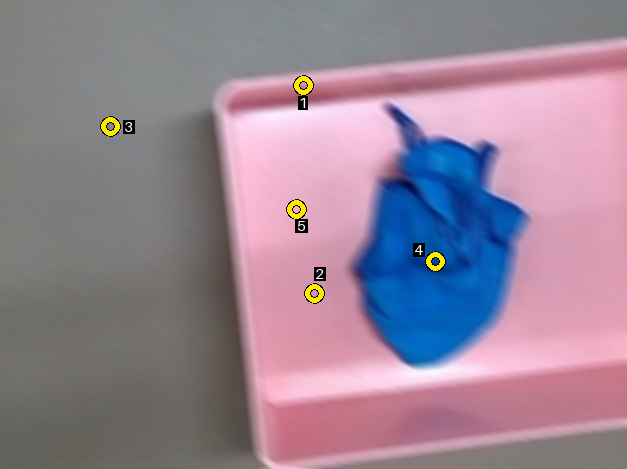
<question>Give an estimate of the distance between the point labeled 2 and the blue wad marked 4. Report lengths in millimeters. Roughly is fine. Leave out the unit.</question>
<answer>92</answer>
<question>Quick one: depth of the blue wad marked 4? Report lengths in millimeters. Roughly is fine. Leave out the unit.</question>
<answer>627</answer>
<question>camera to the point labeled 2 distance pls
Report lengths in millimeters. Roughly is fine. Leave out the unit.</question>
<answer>656</answer>
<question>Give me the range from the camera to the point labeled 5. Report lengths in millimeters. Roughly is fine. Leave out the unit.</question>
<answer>646</answer>
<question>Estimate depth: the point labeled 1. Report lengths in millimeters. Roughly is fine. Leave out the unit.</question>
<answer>577</answer>
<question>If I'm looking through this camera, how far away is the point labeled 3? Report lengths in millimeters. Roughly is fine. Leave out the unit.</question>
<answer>622</answer>
